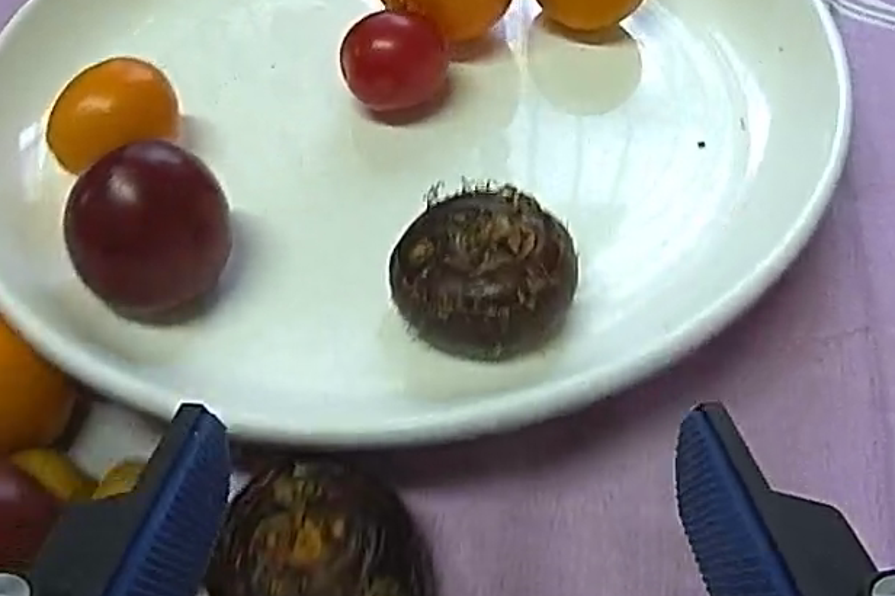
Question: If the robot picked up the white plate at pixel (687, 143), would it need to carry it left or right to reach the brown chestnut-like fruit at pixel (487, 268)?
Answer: Left.

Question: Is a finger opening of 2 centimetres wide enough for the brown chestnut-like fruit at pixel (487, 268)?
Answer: Nope.

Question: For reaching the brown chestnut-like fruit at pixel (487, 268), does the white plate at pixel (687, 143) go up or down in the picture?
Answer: Down.

